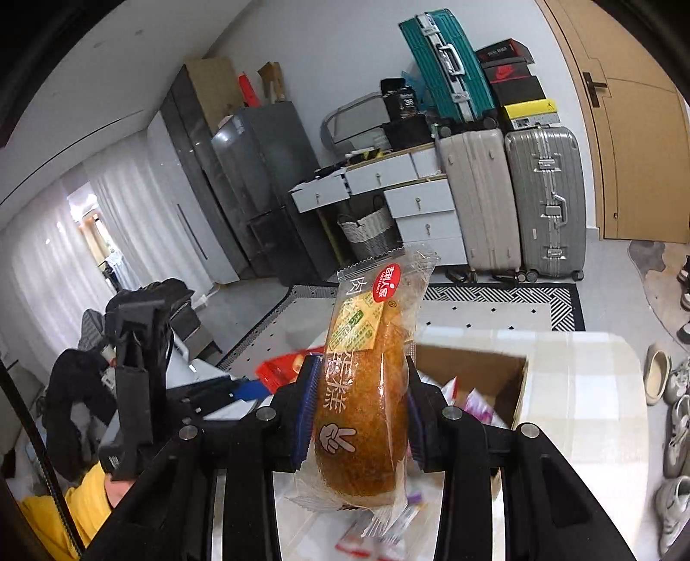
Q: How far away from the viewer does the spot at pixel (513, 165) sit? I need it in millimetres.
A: Depth: 1057 mm.
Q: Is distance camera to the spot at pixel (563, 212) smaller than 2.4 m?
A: yes
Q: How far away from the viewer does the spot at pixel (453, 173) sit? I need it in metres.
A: The camera is 1.281 m from the spot at pixel (453, 173).
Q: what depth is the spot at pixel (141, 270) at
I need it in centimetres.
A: Depth: 273.2 cm.
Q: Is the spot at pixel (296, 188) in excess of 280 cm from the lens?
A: no
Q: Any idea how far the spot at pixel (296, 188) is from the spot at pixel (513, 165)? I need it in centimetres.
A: I'd say 150.4 cm.
